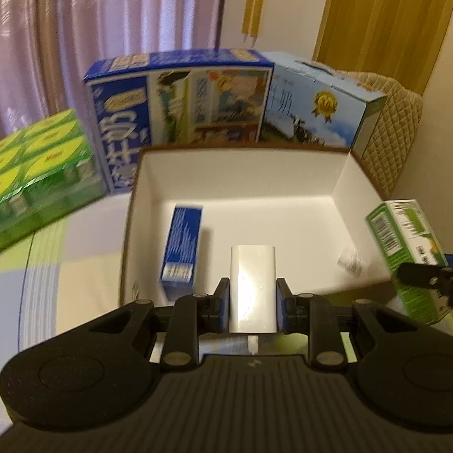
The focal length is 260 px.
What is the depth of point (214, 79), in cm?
33.4
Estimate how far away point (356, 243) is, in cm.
42.4
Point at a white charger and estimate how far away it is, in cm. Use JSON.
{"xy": [252, 288], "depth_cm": 13.5}
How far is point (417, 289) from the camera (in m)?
0.172
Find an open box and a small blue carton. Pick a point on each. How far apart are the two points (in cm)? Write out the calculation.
Open box: pixel (239, 180), depth ≈ 42.5 cm
Small blue carton: pixel (183, 250), depth ≈ 30.0 cm
Difference across the image ≈ 11.7 cm
Depth difference = 42.5 − 30.0 = 12.5 cm
Distance = √(difference across the image² + depth difference²) = √(11.7² + 12.5²) = 17.1 cm
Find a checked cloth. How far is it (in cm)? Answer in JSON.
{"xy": [50, 263], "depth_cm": 31.2}
